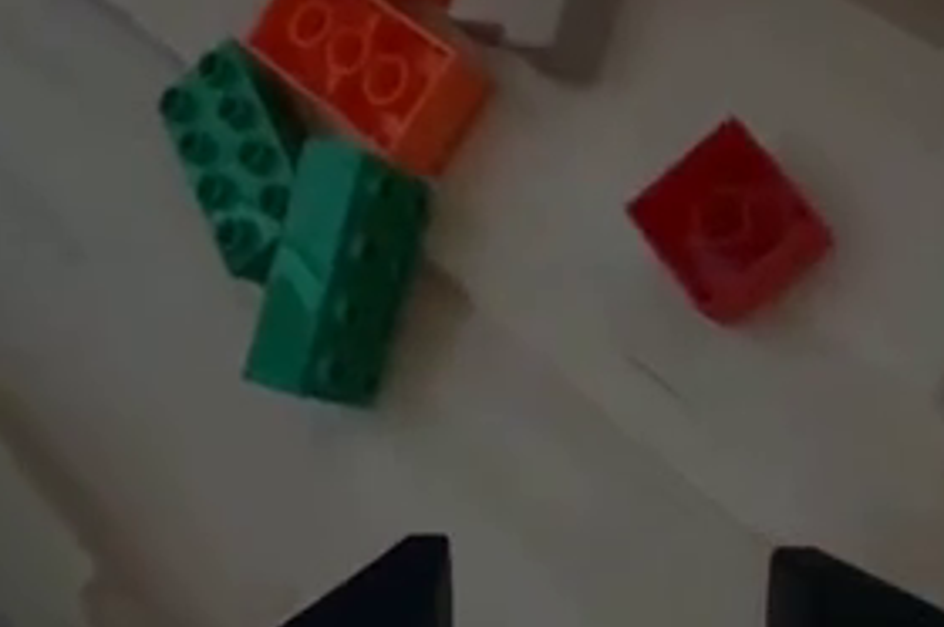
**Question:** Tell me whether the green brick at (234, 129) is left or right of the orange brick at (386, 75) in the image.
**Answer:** left

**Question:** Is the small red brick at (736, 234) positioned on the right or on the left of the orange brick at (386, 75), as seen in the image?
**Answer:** right

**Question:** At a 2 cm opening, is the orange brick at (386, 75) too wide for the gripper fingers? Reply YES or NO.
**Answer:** YES

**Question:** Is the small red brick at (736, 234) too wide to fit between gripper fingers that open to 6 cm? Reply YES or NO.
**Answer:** NO

